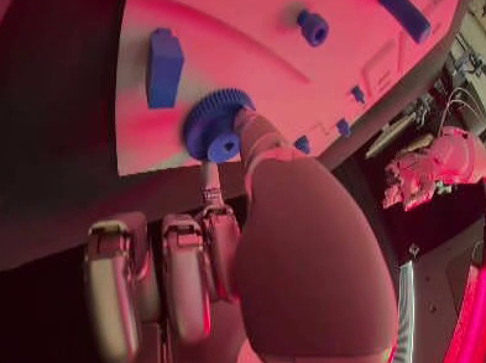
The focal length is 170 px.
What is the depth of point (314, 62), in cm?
10.7
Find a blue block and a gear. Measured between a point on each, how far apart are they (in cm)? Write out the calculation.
Blue block: at (165, 67), depth ≈ 4.9 cm
Gear: at (217, 124), depth ≈ 11.0 cm
Gap across the image ≈ 0.8 cm
Depth gap = 11.0 - 4.9 = 6.1 cm
Total distance = sqrt(gap across the image^2 + depth gap^2) = sqrt(0.8^2 + 6.1^2) = 6.2 cm
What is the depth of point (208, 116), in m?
0.104
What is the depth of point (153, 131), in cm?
10.1
